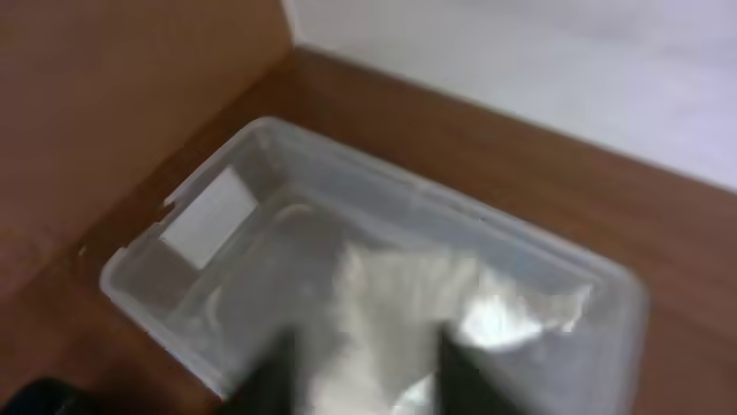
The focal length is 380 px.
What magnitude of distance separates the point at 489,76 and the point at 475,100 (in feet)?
0.147

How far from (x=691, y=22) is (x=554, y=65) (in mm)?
106

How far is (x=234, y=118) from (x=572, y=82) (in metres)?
0.421

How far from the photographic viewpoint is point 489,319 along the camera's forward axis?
12.64 inches

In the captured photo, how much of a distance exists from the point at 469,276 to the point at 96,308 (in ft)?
1.226

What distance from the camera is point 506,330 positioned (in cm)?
31.4

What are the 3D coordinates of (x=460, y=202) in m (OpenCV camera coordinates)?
(0.070, -0.005, 0.291)

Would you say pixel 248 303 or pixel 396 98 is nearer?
pixel 248 303

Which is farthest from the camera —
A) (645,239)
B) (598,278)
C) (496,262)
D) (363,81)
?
(363,81)

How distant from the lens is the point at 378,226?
383 millimetres

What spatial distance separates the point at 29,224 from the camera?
382 millimetres

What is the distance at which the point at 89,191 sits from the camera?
42.5cm

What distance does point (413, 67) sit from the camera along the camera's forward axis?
0.483m

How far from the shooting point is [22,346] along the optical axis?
1.188 feet

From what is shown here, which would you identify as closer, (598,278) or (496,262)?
(598,278)

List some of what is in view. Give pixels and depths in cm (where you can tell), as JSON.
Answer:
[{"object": "crumpled white napkin", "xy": [396, 293], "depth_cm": 34.5}, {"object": "clear box", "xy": [173, 271]}]

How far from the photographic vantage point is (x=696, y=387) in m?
0.284

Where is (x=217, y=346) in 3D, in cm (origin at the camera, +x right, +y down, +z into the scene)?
(-13.9, 12.5, 33.7)
